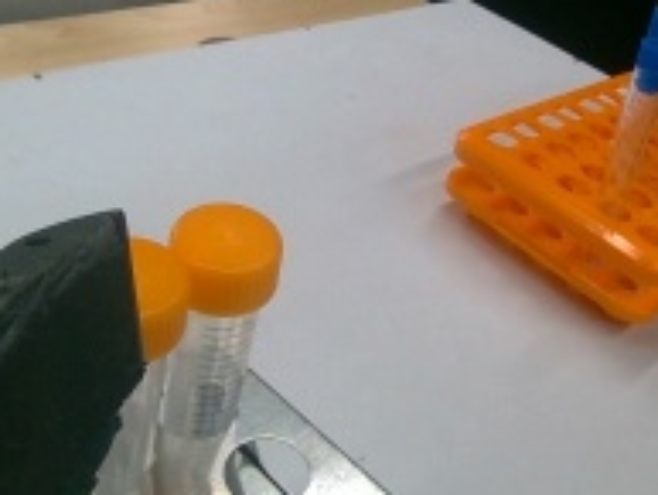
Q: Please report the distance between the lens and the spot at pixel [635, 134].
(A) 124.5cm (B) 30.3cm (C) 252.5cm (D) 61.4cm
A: (B) 30.3cm
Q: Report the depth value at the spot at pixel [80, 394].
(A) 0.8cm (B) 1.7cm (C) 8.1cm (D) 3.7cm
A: (C) 8.1cm
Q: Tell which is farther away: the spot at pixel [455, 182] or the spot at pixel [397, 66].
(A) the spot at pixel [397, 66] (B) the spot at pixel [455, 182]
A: (A) the spot at pixel [397, 66]
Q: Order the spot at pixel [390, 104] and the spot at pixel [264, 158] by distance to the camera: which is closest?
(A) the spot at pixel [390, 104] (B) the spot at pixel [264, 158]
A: (B) the spot at pixel [264, 158]
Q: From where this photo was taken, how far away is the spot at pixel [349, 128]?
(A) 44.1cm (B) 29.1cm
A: (A) 44.1cm
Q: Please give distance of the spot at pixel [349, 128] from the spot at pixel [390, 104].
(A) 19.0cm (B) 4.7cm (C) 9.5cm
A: (B) 4.7cm
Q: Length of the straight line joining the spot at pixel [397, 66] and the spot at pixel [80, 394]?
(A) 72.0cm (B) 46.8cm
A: (B) 46.8cm
